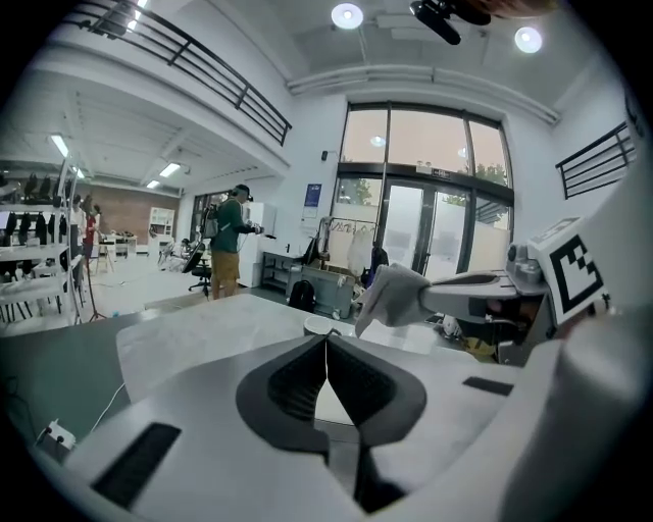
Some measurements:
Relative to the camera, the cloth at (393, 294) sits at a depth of seventeen centimetres.
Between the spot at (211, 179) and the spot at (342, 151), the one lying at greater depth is the spot at (211, 179).
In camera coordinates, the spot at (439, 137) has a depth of two hundred nineteen centimetres.
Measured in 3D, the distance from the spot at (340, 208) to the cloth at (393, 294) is three hundred centimetres.
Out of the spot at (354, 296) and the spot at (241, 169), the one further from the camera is the spot at (241, 169).
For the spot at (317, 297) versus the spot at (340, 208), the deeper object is the spot at (340, 208).
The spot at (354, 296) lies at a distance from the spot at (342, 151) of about two hundred ninety-three centimetres.
